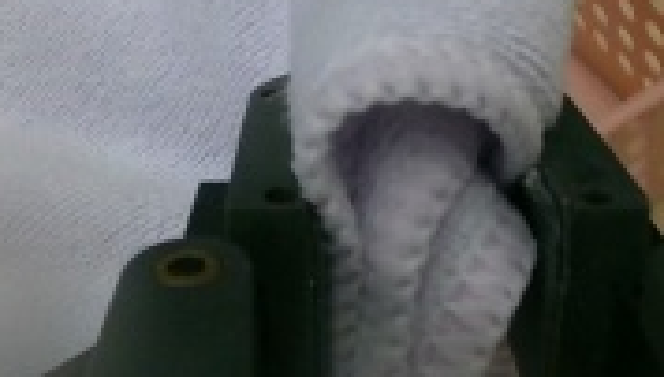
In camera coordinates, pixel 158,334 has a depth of 6.4cm.
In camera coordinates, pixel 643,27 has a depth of 27.7cm.
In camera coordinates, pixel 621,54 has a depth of 30.3cm.
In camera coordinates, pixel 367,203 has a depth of 8.7cm.
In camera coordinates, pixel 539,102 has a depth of 8.6cm.
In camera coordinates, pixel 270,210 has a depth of 7.9cm.
